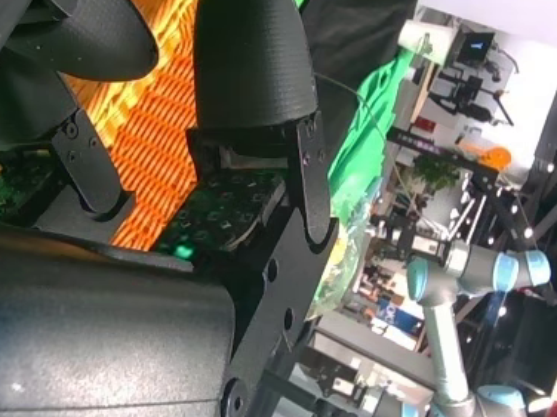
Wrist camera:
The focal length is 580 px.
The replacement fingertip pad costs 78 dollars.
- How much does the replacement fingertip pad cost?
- 78 dollars
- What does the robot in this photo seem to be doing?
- It seems to be reaching its black gripper toward an orange woven item.
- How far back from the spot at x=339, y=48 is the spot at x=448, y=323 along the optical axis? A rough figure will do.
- 43 cm
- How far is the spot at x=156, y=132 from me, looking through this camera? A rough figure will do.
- 50 cm
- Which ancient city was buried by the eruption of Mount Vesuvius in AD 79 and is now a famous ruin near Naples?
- The city was Pompeii.
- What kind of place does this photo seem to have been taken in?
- It seems to be a robotics lab or workshop with robot arms and equipment around.
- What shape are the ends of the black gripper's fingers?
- Rounded
